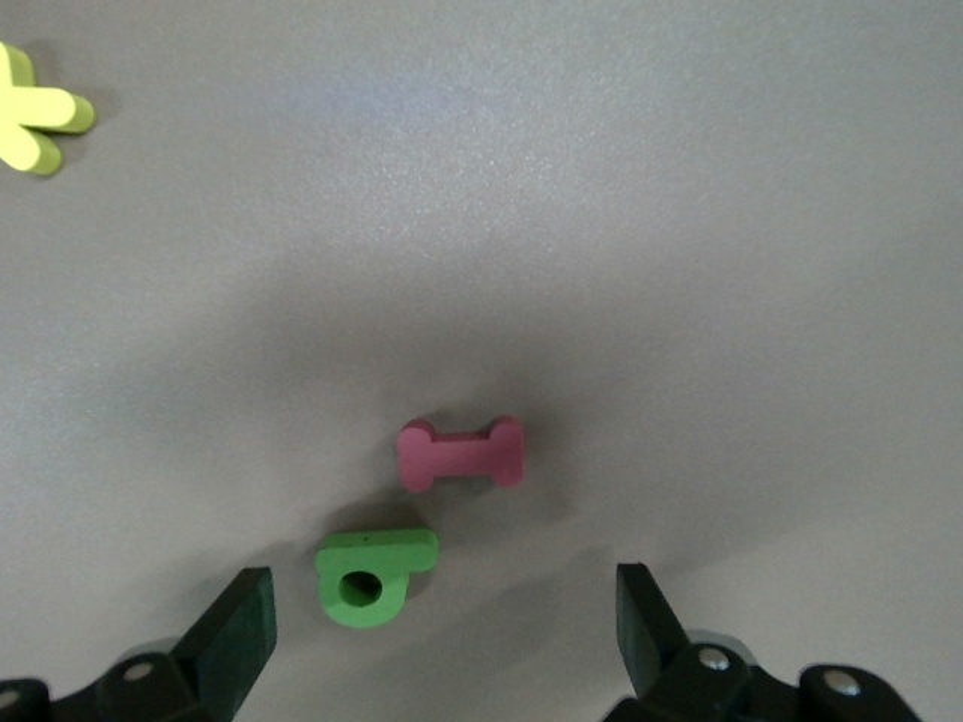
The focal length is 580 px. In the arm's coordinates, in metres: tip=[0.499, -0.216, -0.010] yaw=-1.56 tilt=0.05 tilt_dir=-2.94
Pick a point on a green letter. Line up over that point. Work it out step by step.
Green letter: pixel (373, 573)
Going straight down, the gripper lands at: (446, 575)
Offset right in the picture ≈ -0.019 m
Offset up in the picture ≈ 0.005 m
Picture right, in the arm's axes = (cos(yaw), sin(yaw)) = (cos(-1.56), sin(-1.56)) = (0.011, -1.000)
Picture up, in the arm's axes = (-sin(yaw), cos(yaw)) = (1.000, 0.011)
Move = offset right × picture right + offset up × picture up = -0.019 × (0.011, -1.000) + 0.005 × (1.000, 0.011) = (0.005, 0.019) m
Target = tip + move = (0.499, -0.216) + (0.005, 0.019) = (0.504, -0.197) m
Distance to move = √(0.005² + 0.019²) = 0.01965 m
Lined up before moving (within 0.02 m)? 0.01965 < 0.02, so yes
